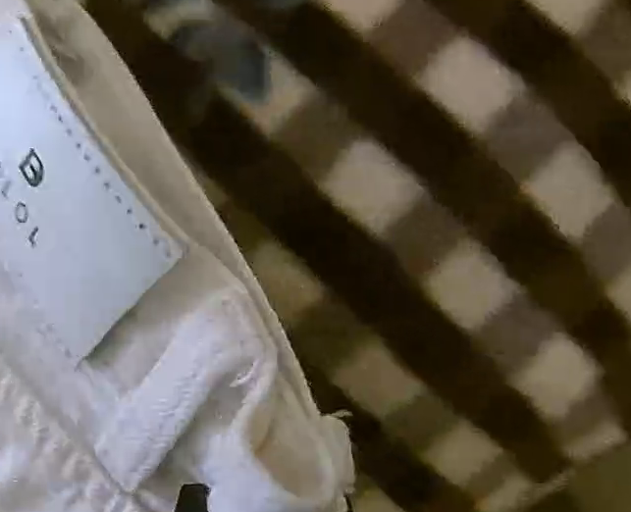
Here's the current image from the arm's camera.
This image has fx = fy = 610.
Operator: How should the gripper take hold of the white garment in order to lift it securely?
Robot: Pinch a thick fabric fold firmly
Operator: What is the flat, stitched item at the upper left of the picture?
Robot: A brand label
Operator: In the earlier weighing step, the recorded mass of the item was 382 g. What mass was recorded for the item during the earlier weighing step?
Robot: 382 g
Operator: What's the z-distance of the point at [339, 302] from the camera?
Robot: ~0.122 m
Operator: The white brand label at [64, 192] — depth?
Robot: ~0.133 m
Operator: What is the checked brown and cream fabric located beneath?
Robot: The white garment
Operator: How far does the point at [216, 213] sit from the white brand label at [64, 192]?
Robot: ~0.038 m
